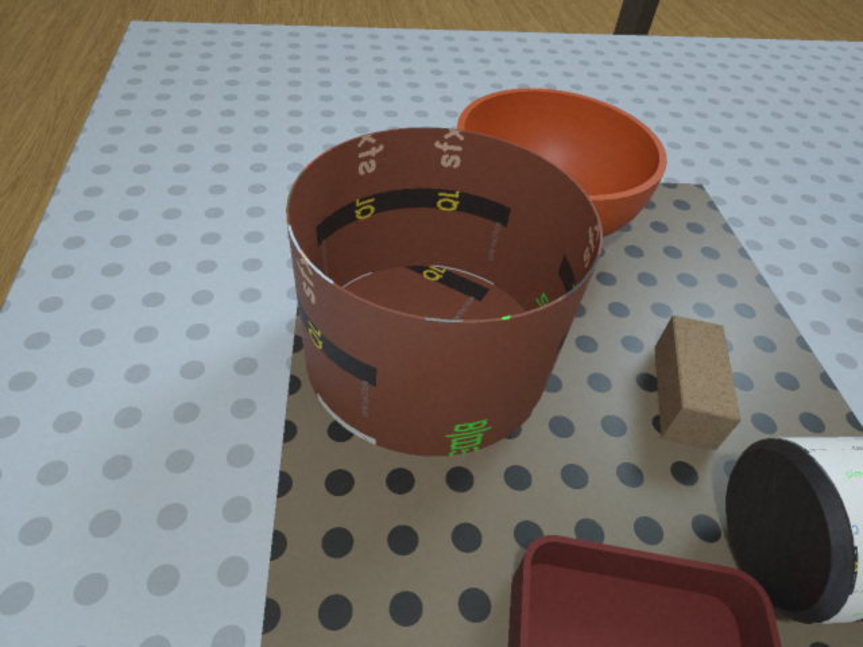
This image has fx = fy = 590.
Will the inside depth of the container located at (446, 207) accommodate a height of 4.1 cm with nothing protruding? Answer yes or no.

yes

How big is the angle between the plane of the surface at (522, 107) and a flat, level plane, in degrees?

85

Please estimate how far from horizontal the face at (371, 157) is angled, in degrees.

89

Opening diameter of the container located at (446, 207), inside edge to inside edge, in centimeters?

12.8

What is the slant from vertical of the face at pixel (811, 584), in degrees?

0

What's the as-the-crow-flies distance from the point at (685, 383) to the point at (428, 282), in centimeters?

14.7

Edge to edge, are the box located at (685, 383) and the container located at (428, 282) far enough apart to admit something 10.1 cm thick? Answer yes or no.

no

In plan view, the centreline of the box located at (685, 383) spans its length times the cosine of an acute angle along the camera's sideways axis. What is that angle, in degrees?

78

